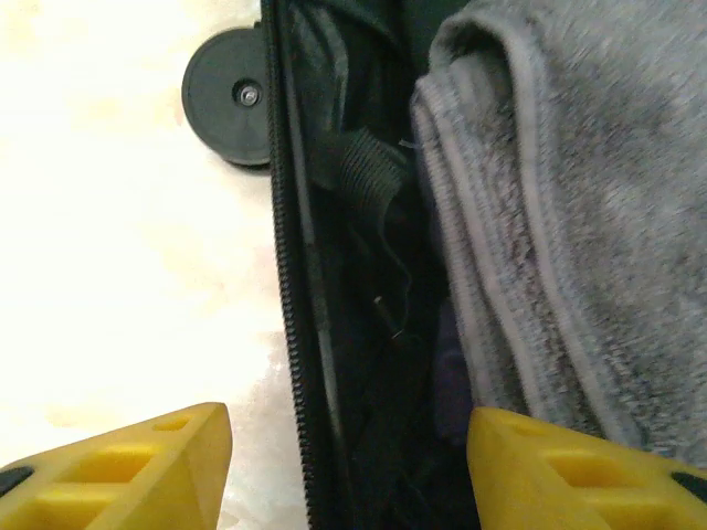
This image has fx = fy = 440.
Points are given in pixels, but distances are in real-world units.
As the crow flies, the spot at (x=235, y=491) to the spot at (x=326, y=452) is 0.131 m.
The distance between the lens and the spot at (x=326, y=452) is 0.104 m.
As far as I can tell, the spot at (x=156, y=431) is 0.076 m from the camera.
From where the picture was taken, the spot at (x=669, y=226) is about 0.112 m away.
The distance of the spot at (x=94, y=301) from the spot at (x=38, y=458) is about 0.170 m.
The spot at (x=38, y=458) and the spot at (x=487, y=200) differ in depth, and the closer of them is the spot at (x=38, y=458).
